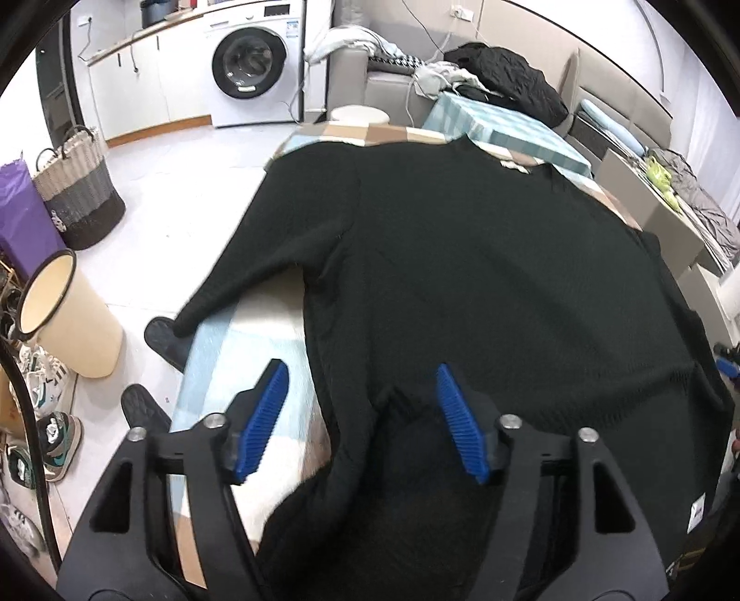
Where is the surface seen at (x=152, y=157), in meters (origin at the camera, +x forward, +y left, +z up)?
(1.510, 1.563, 1.016)

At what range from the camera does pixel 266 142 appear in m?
1.589

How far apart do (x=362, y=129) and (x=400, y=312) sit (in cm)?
39.2

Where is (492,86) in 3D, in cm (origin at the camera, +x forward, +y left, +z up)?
(124.8, -77.6, 125.1)

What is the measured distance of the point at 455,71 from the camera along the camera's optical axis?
1.207m

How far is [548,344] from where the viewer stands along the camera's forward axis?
212 millimetres

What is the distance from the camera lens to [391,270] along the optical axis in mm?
246

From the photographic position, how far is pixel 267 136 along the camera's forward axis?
1647mm

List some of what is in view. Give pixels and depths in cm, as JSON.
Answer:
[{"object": "checked tabletop", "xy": [241, 352], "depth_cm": 19.4}]

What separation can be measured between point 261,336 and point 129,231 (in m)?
1.402

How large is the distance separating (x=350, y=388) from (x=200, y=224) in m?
1.210

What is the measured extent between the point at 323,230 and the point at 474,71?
1.778 meters

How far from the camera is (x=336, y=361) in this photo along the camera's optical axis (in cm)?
17.7

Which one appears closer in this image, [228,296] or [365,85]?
[228,296]

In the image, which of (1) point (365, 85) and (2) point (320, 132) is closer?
(2) point (320, 132)

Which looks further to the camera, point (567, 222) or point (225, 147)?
point (225, 147)

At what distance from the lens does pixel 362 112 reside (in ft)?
4.592

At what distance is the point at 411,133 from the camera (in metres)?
0.465
